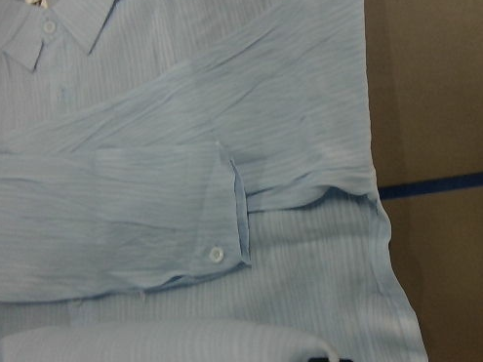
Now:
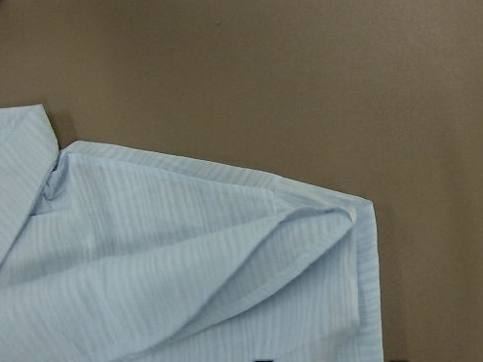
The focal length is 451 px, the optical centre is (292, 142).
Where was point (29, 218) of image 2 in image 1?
[114, 3]
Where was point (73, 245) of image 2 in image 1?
[145, 18]
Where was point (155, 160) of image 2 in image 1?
out of view
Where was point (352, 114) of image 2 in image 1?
out of view
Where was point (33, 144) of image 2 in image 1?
out of view
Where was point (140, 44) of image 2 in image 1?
out of view
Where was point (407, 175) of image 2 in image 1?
out of view
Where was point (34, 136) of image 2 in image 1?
out of view
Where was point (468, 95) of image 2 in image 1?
out of view
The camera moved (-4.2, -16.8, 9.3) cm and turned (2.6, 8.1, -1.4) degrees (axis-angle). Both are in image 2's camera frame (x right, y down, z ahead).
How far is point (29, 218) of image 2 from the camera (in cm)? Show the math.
Same point in image 1: (114, 3)
Lens distortion: small
Corrected for the turn = (114, 3) rotated by (-2.6, -8.1, 1.4) degrees = (42, 11)
Disparity in y = 11 - 218 = -207 px
Pixels from centre = 11 - 142 = -131 px
Depth = (focal length × move down - pixels from centre × move ahead) / disparity = (451 × (-16.8) - (-131) × 9.3) / (-207) = (-7576.8 - (-1218.3)) / (-207) = -6358.5 / (-207) = 30.7 cm
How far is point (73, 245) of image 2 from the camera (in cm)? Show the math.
Same point in image 1: (145, 18)
Lens distortion: small
Corrected for the turn = (145, 18) rotated by (-2.6, -8.1, 1.4) degrees = (76, 29)
Disparity in y = 29 - 245 = -216 px
Pixels from centre = 29 - 142 = -113 px
Depth = (focal length × move down - pixels from centre × move ahead) / disparity = (451 × (-16.8) - (-113) × 9.3) / (-216) = (-7576.8 - (-1050.9)) / (-216) = -6525.9 / (-216) = 30.2 cm
